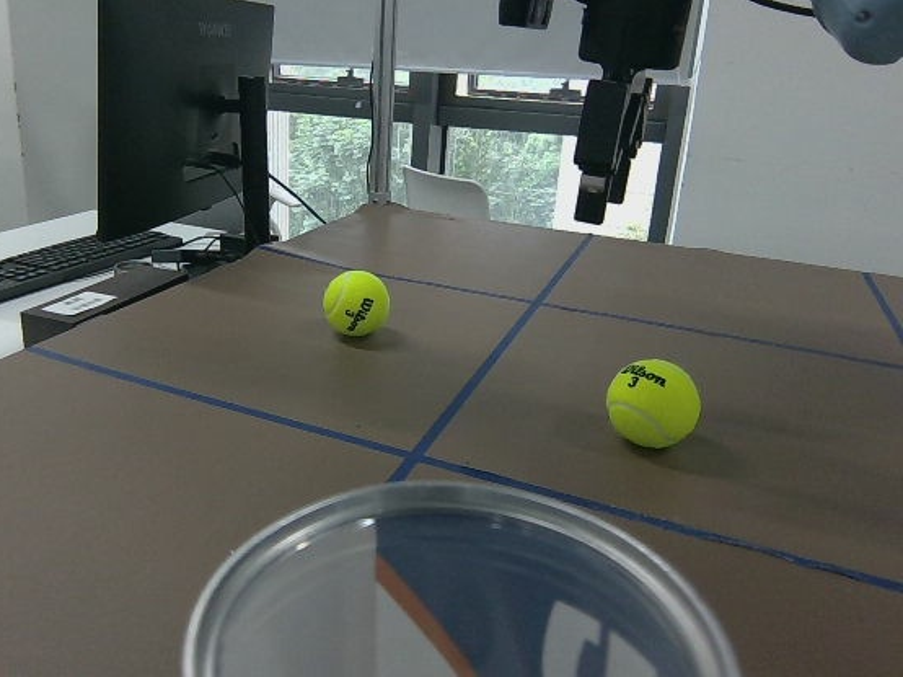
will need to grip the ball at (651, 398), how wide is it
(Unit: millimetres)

68 mm

